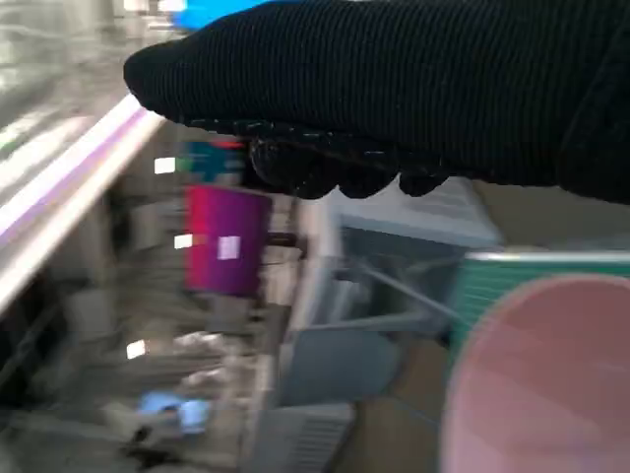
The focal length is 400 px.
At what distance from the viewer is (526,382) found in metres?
0.20

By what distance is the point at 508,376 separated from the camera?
206 mm

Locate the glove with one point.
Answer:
[394, 89]

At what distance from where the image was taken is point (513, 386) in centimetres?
20.5
